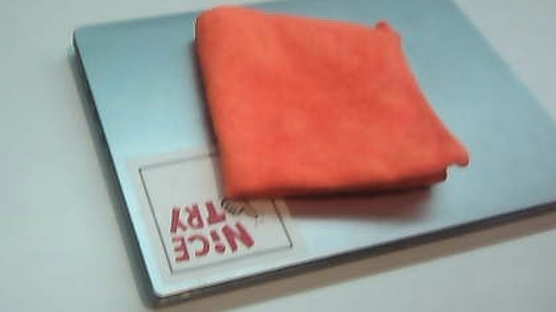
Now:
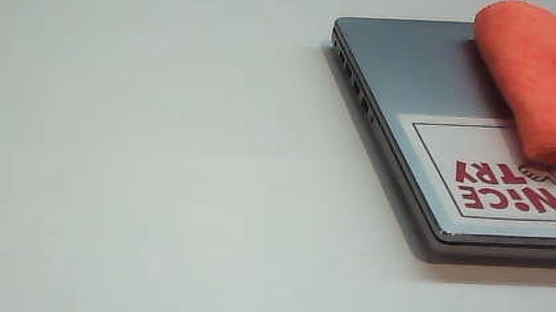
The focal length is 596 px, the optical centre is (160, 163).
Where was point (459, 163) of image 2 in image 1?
[174, 211]
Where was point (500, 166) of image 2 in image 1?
[206, 205]
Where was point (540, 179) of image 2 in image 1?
[237, 212]
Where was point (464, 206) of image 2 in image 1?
[175, 260]
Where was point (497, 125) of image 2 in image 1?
[209, 154]
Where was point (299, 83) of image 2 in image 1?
[47, 113]
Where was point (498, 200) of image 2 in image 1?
[202, 246]
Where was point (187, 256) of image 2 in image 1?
out of view
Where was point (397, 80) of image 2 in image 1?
[128, 112]
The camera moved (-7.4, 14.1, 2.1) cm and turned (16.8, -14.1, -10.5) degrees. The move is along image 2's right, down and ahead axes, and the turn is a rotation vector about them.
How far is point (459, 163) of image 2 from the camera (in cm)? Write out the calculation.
In image 1: (174, 211)
Lens distortion: small
Without the rotation = (174, 211) rotated by (-16.8, 14.1, 10.5) degrees = (304, 418)
Shift in y = 418 - 163 = 255 px
Pixels from centre = 418 - 163 = 255 px
Depth = (focal length * move down - pixels from centre * move ahead) / shift = (596 * 14.1 - 255 * 2.1) / 255 = (8403.6 - 535.5) / 255 = 7868.1 / 255 = 30.9 cm
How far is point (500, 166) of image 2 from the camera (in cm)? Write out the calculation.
In image 1: (206, 205)
Lens distortion: small
Without the rotation = (206, 205) rotated by (-16.8, 14.1, 10.5) degrees = (342, 420)
Shift in y = 420 - 166 = 254 px
Pixels from centre = 420 - 163 = 257 px
Depth = (focal length * move down - pixels from centre * move ahead) / shift = (596 * 14.1 - 257 * 2.1) / 254 = (8403.6 - 539.7) / 254 = 7863.9 / 254 = 31.0 cm
